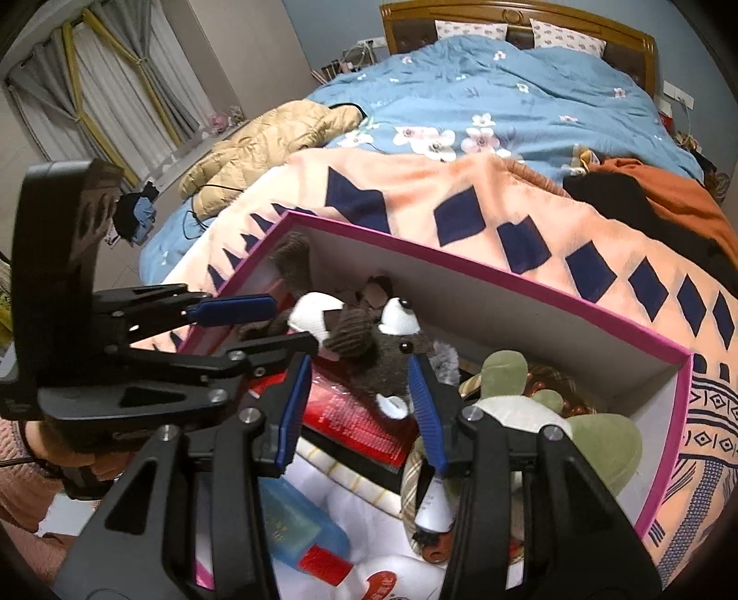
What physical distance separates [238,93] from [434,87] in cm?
164.0

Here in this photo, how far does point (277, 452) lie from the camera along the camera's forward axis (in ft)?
0.219

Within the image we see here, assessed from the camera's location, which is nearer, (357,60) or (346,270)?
(346,270)

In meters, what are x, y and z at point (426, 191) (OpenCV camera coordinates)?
(0.087, -0.123, 0.334)

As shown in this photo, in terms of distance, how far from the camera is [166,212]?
167.0 centimetres

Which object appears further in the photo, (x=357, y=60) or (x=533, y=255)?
(x=357, y=60)

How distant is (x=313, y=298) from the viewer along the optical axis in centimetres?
18.9

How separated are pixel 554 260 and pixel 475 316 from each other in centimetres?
14.0

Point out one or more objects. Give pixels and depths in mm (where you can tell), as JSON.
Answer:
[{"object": "red packet", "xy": [355, 416], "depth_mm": 185}, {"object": "green plush", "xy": [595, 439]}, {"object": "pink-rimmed cardboard box", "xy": [507, 277], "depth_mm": 132}, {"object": "blue case", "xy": [300, 531], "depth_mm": 142}, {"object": "white plush", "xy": [524, 415], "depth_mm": 105}]

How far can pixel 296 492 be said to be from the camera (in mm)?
175

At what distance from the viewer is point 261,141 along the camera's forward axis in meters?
0.724

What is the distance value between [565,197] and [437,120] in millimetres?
427

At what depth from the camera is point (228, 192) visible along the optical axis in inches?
27.77

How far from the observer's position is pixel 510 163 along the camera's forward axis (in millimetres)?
320

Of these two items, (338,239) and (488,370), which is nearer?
(488,370)

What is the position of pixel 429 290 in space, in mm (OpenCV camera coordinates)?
(47, 0, 182)

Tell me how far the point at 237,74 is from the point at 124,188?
126.6cm

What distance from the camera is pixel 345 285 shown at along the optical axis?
10.15 inches
